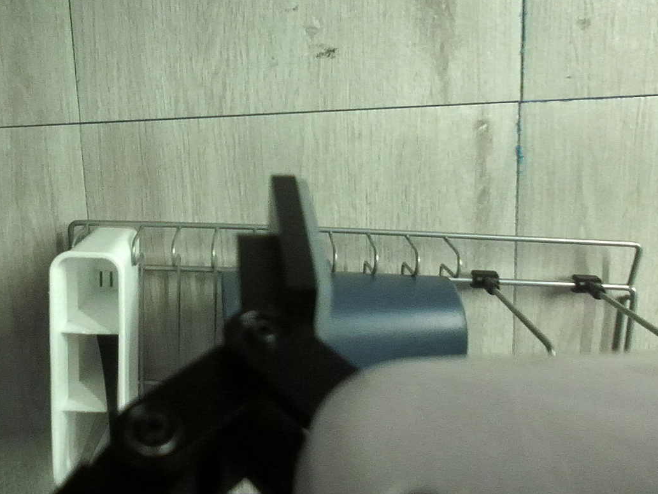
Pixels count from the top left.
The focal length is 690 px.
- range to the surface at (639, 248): 52.1 cm
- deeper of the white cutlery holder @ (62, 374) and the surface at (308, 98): the surface at (308, 98)
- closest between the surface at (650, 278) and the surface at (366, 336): the surface at (366, 336)
